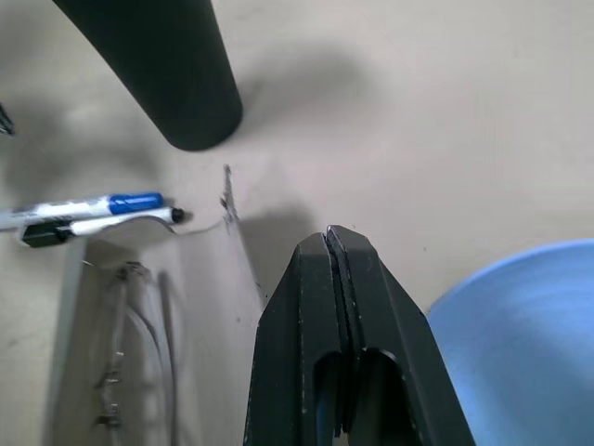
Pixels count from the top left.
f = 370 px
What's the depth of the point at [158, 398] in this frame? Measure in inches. 6.8
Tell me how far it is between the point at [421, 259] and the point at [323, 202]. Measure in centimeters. 6.2
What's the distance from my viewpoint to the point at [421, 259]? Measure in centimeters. 17.7
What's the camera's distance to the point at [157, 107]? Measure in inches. 8.7
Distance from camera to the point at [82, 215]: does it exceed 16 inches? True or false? false
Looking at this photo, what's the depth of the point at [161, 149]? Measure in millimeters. 261
